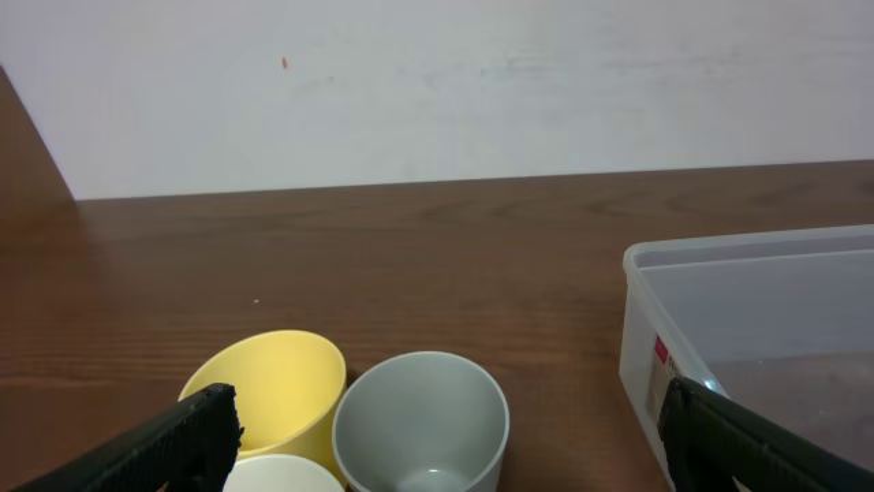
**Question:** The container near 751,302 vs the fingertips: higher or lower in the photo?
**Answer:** higher

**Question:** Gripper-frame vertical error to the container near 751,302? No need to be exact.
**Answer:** down: 4 inches

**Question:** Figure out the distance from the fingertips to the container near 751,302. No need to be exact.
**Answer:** about 11 inches

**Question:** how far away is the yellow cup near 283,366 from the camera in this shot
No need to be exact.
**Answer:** about 10 inches

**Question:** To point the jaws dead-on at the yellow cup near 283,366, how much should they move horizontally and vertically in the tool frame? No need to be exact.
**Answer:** left: 4 inches / down: 4 inches

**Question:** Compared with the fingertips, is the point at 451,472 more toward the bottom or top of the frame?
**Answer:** bottom

